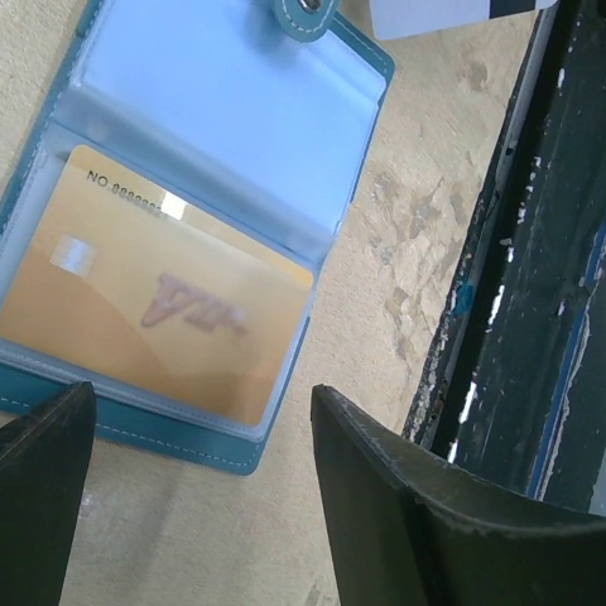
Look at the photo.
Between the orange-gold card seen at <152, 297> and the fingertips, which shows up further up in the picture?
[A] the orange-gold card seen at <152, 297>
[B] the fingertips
A
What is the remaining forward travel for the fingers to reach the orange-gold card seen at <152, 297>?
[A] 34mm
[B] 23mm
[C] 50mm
B
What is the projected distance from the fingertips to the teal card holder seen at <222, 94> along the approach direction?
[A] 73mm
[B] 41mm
A
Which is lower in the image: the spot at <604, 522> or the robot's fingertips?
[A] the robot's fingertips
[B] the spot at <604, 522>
B
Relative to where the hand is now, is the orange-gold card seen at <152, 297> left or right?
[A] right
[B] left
B
